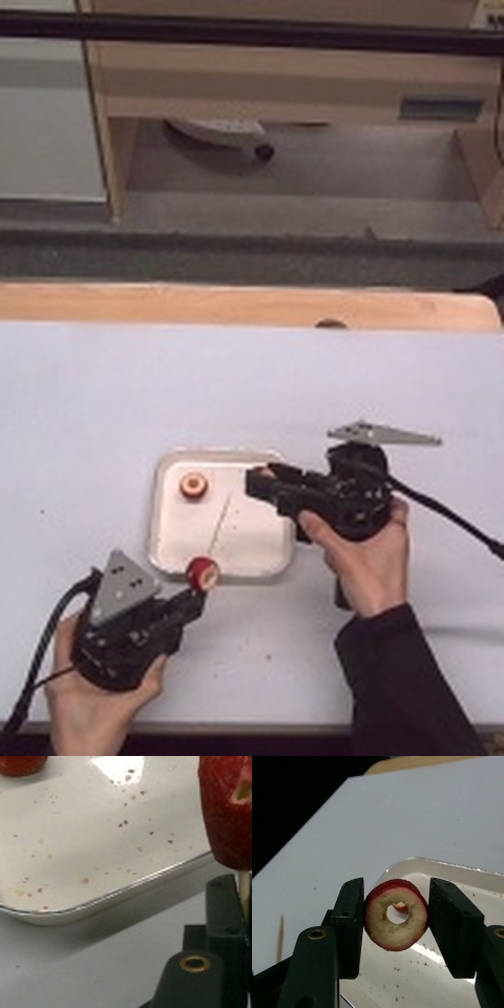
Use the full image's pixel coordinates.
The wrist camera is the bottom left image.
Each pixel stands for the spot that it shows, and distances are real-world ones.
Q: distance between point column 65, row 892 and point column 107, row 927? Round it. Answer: 0.02 m
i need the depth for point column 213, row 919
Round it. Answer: 0.08 m
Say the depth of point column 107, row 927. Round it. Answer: 0.15 m
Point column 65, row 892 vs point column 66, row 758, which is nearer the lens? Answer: Point column 65, row 892
